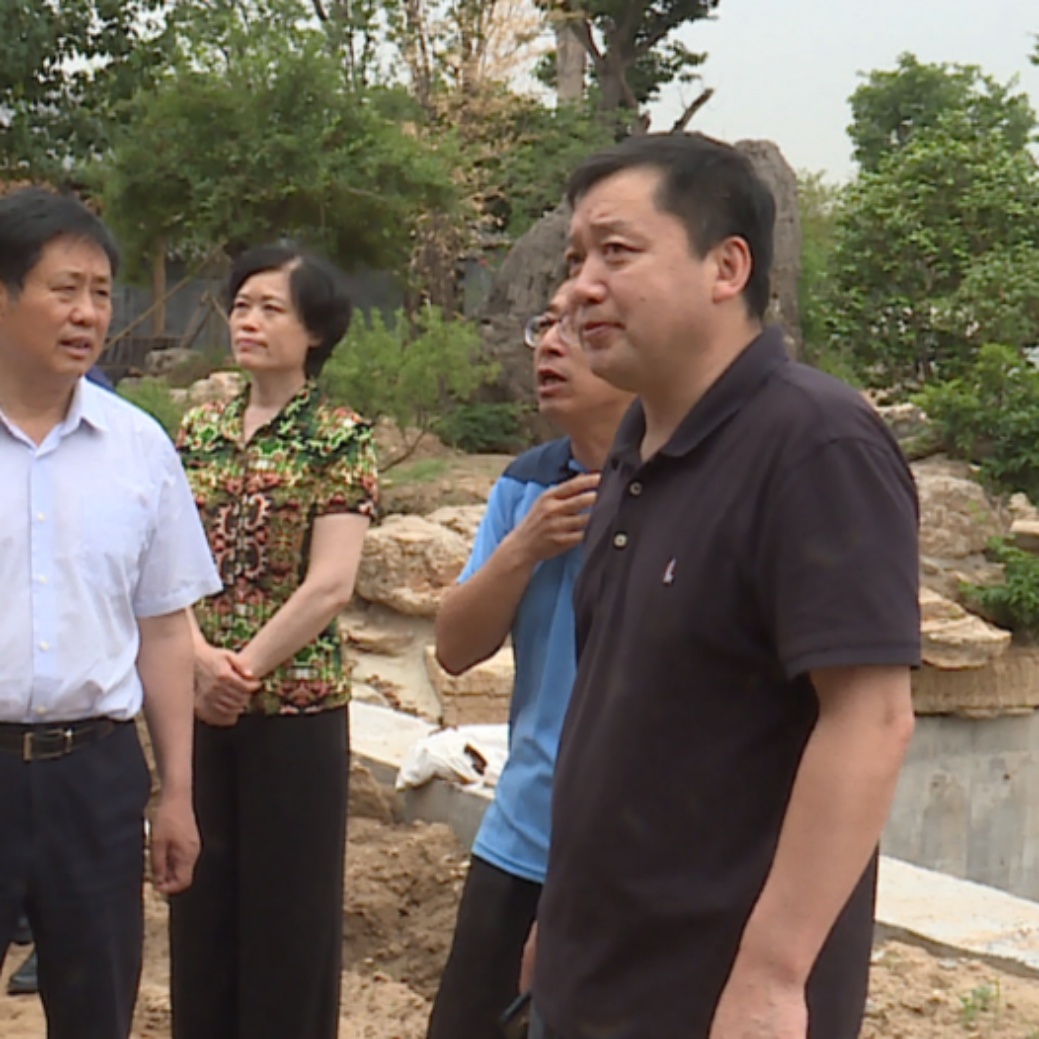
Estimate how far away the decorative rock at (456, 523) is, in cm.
1027.3
